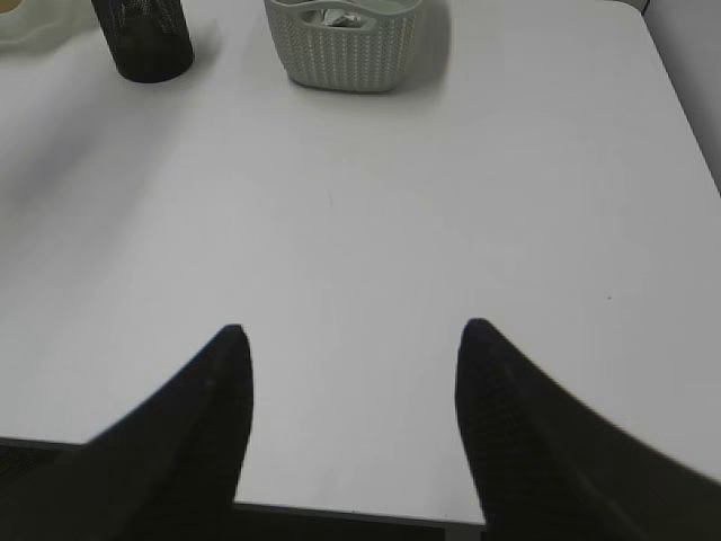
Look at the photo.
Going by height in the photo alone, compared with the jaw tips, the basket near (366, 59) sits higher.
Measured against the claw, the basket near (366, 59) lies right.
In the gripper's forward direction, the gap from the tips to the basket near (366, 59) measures 16.6 inches.
